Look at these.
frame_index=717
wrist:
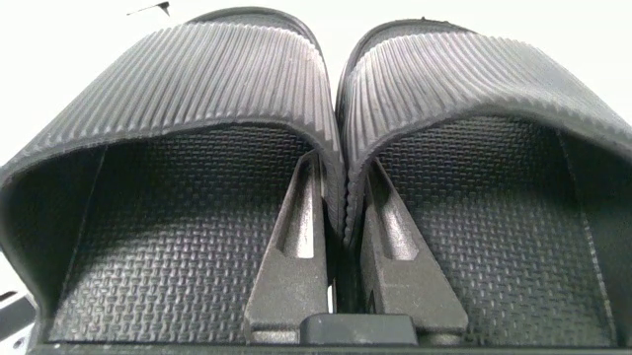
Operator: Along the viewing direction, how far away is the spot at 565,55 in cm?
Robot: Close to 43.5 centimeters.
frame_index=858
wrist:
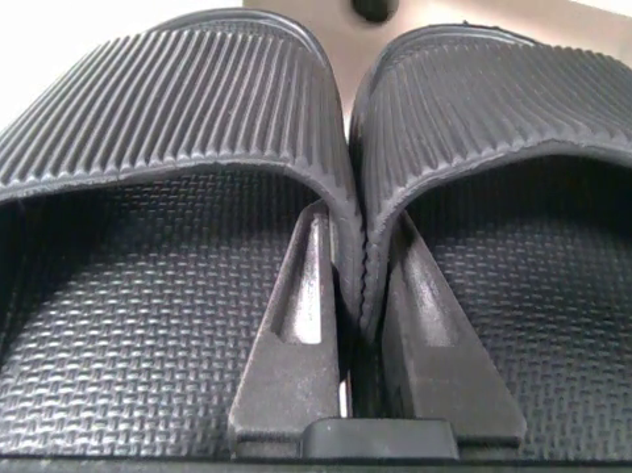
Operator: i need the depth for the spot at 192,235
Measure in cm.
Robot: 12.7 centimeters from the camera.
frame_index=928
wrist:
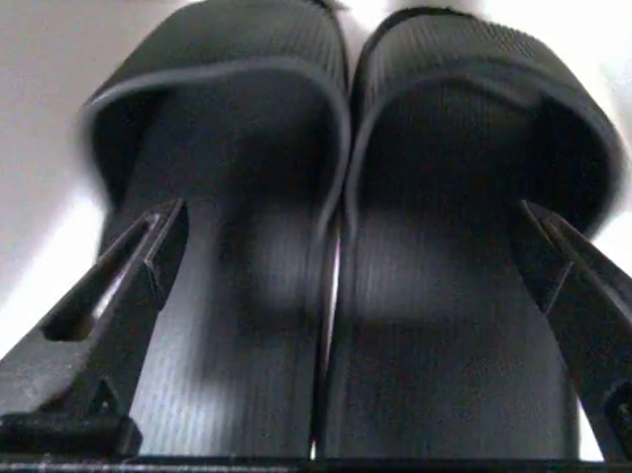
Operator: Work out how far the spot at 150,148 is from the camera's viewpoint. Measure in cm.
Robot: It's about 17.7 centimeters away.
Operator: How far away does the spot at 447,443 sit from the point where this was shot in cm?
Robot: It's roughly 13.7 centimeters from the lens.
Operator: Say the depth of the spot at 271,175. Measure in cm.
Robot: The camera is 16.9 centimeters from the spot at 271,175.
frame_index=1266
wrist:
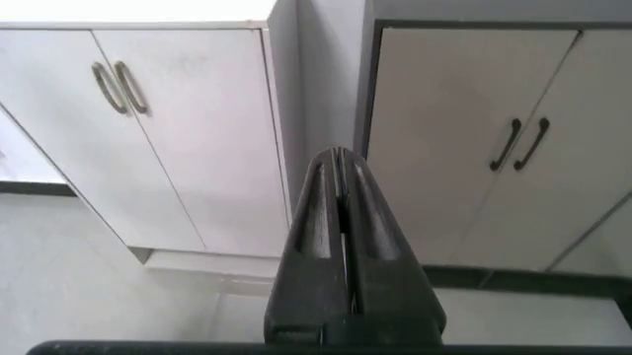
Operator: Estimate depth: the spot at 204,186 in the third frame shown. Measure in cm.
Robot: It's roughly 16.7 centimeters from the lens.
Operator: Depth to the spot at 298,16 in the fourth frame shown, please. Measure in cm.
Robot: It's roughly 77.6 centimeters from the lens.
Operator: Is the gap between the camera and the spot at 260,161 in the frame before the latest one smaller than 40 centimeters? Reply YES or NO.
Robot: YES
